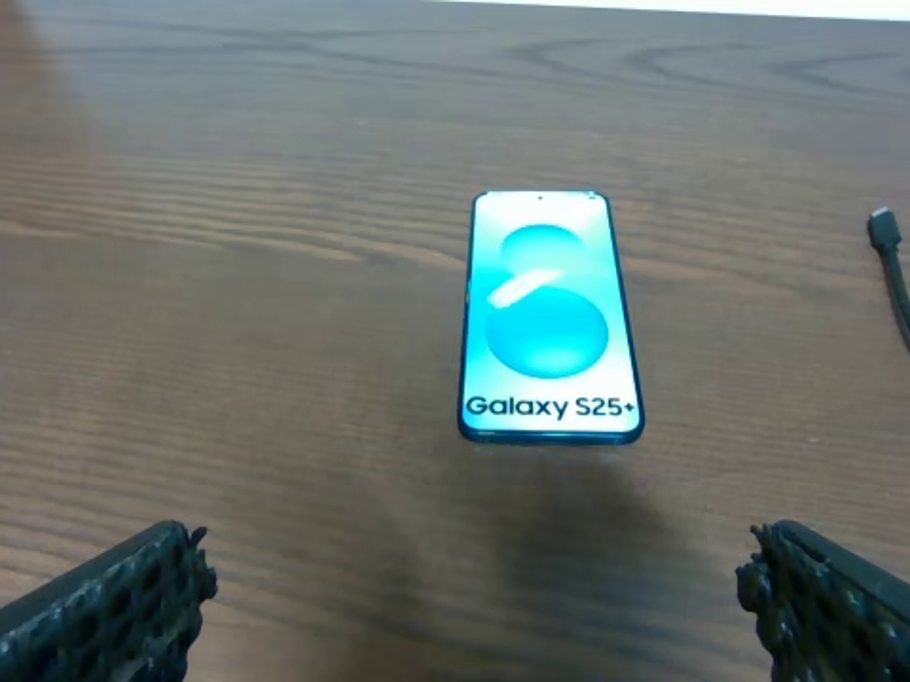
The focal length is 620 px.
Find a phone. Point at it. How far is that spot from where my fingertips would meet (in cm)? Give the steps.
Where the fingertips would meet: at (463, 559), depth ≈ 9.5 cm
Phone: at (550, 387), depth ≈ 25.6 cm
Ahead = object depth - fingertip depth = 25.6 - 9.5 = 16.1 cm
Right of the fingertips ≈ 3.5 cm
Down from the fingertips ≈ -1.5 cm
Distance = sqrt(ahead^2 + right^2 + down^2) = sqrt(16.1^2 + 3.5^2 + (-1.5)^2) = 16.5 cm
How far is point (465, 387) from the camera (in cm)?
25.8
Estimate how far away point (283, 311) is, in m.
0.30
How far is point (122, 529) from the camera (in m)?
0.23
